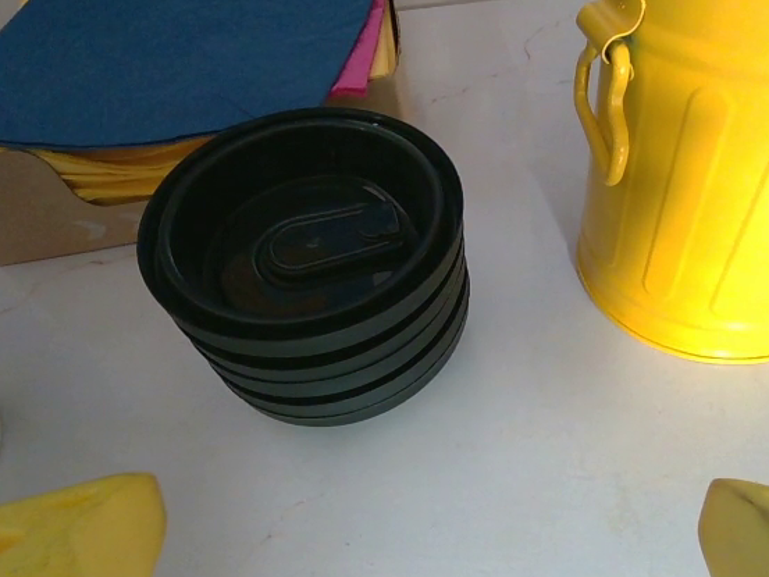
The blue napkin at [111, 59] is positioned to the gripper's left.
To be level with the blue napkin, the gripper must still advance 18 centimeters.
